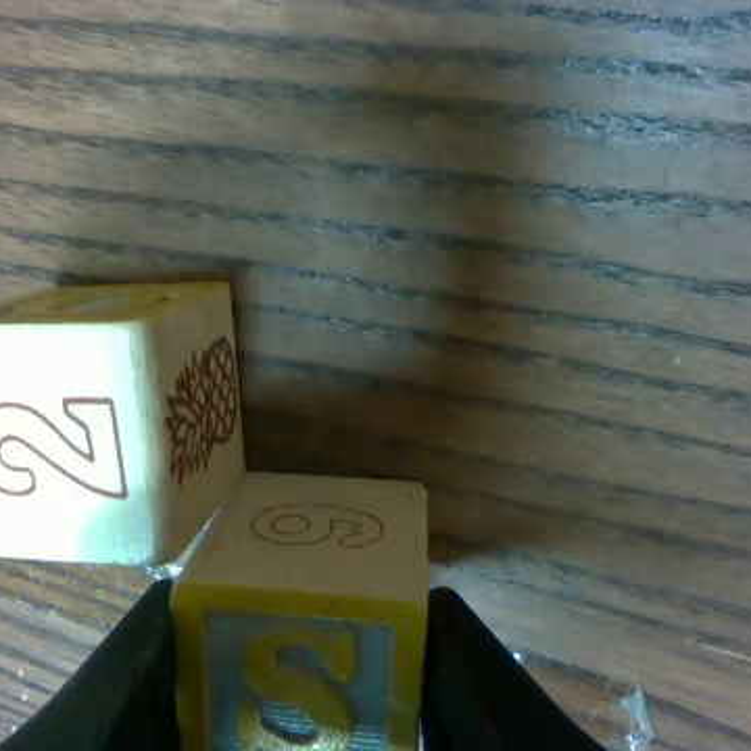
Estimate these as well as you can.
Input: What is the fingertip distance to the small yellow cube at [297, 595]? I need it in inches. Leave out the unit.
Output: 0.9
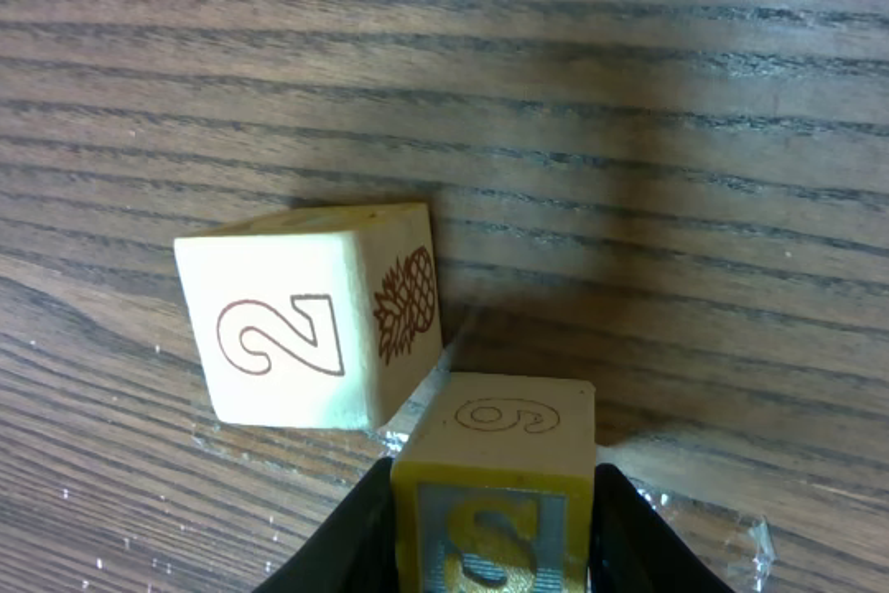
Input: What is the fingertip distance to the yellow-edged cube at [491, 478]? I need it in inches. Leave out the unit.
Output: 0.8
